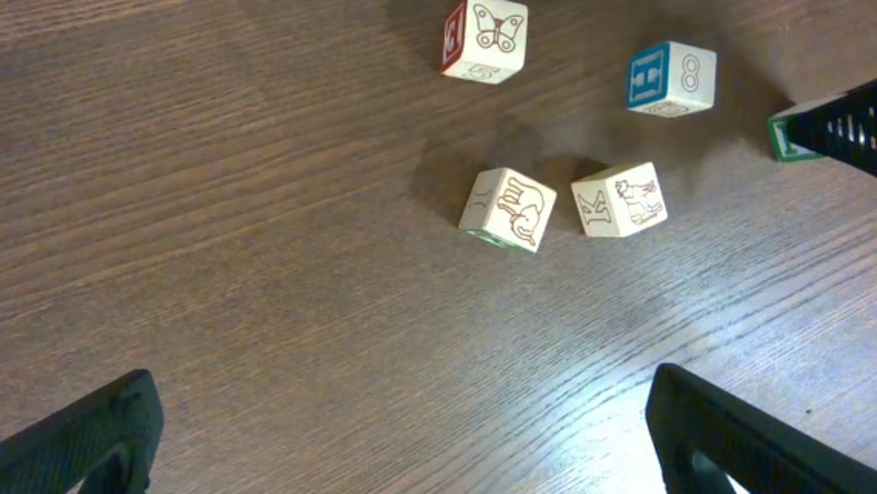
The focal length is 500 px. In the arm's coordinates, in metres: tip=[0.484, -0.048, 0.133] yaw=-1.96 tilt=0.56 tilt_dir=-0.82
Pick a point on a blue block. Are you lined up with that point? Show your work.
Blue block: at (650, 62)
Going straight down, the gripper lands at: (328, 303)
Offset right in the picture ≈ 0.165 m
Offset up in the picture ≈ 0.126 m
Picture right, in the arm's axes = (cos(yaw), sin(yaw)) = (cos(-1.96), sin(-1.96)) = (-0.379, -0.925)
Picture up, in the arm's axes = (-sin(yaw), cos(yaw)) = (0.925, -0.379)
Move = offset right × picture right + offset up × picture up = 0.165 × (-0.379, -0.925) + 0.126 × (0.925, -0.379) = (0.054, -0.200) m
Target = tip + move = (0.484, -0.048) + (0.054, -0.200) = (0.538, -0.248) m
Distance to move = √(0.054² + (-0.200)²) = 0.207 m
Lined up (within 0.02 m)? 0.207 ≥ 0.02, so no
